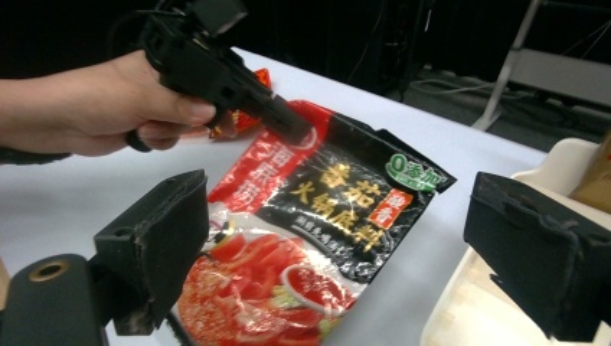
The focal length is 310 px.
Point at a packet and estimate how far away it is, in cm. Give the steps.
Position in the image: (317, 205)
Endpoints: (224, 178), (362, 291)
Size in the image = sqrt((362 - 224)^2 + (291 - 178)^2) = 178 px
Actual size ≈ 14.8 cm
Depth = focal length * actual size / size in the image = 310 * 14.8 / 178 = 25.8 cm
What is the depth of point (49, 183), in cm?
35.0
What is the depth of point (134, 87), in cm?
22.3
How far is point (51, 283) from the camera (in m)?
0.056
